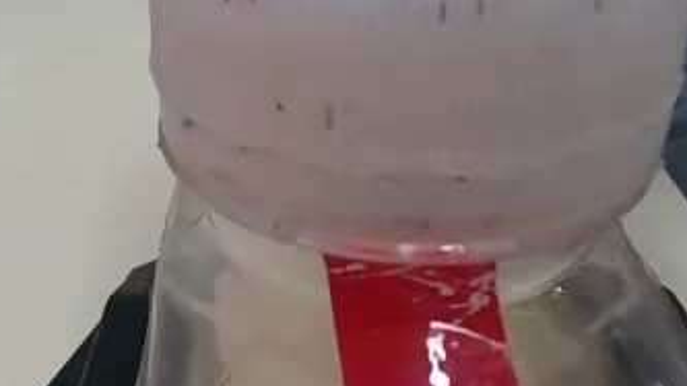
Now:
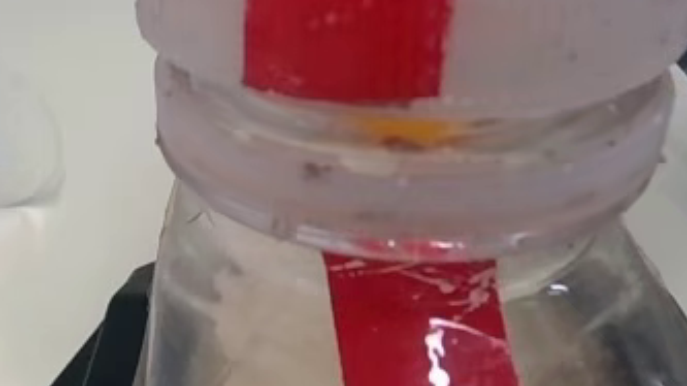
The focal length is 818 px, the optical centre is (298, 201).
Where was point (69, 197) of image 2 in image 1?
out of view
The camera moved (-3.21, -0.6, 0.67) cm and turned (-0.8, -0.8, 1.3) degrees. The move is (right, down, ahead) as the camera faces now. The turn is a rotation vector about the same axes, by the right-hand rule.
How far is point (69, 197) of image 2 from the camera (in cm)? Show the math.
Same point in image 1: out of view, so can't triangulate
Estimated depth ~ 33.4 cm
